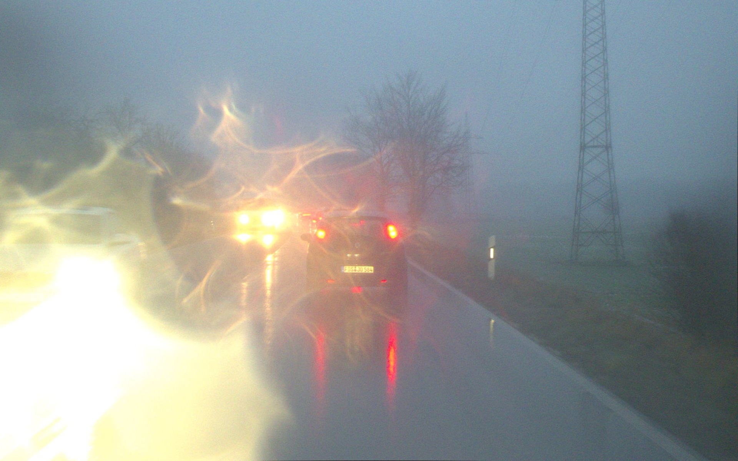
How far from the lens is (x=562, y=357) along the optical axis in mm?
13695

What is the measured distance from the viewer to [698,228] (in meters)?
21.7

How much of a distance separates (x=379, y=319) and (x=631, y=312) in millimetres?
4061

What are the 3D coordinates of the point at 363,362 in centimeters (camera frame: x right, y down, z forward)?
(-5, 210, 2044)

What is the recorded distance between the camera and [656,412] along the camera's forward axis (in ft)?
32.8

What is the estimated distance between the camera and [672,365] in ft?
39.1

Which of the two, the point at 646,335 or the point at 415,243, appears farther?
the point at 415,243

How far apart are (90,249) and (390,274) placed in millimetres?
5339

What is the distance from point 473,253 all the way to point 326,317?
5.27 metres

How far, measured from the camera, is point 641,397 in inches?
426

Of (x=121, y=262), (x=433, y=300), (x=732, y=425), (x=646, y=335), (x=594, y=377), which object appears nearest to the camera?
(x=732, y=425)

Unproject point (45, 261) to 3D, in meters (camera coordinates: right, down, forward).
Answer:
(-4.06, 0.45, 16.66)

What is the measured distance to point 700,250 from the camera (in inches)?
821

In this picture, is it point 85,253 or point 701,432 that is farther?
point 85,253

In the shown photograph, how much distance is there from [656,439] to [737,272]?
12426 mm

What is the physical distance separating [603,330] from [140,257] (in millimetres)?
6234

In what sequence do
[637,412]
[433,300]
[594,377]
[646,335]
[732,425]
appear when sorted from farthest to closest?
[433,300] → [646,335] → [594,377] → [637,412] → [732,425]

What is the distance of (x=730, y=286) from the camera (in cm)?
1958

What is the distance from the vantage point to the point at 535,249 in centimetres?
2473

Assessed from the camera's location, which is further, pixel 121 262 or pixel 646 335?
pixel 121 262

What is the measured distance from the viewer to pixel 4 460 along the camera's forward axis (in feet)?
26.1

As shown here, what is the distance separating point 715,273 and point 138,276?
905 cm

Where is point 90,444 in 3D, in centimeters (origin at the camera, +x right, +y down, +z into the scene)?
(-180, 142, 862)
